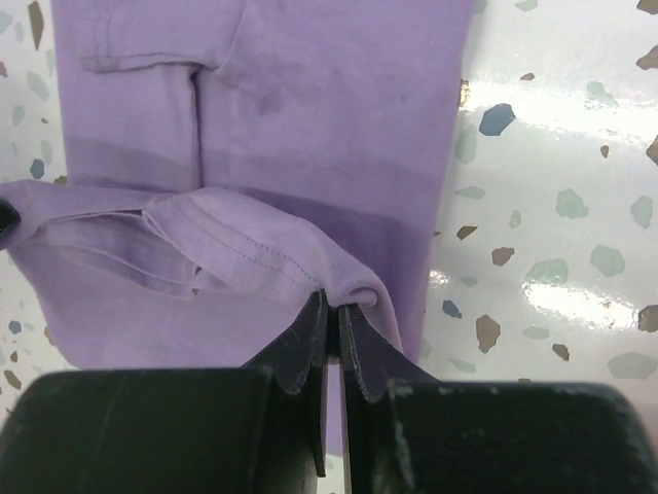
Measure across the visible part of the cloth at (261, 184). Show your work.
Physical size ≈ 21.6 cm
Edges: (7, 184), (441, 184)
Apparent size = 441 - 7 = 434 px
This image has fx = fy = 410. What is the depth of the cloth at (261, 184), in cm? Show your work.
Depth = focal length × physical size / apparent size = 410 × 21.6 / 434 = 20.4 cm
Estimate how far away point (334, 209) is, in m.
0.210
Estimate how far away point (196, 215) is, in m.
0.163
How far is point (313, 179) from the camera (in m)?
0.210
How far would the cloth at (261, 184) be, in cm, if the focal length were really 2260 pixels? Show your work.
Depth = focal length × physical size / apparent size = 2260 × 21.6 / 434 = 112.5 cm
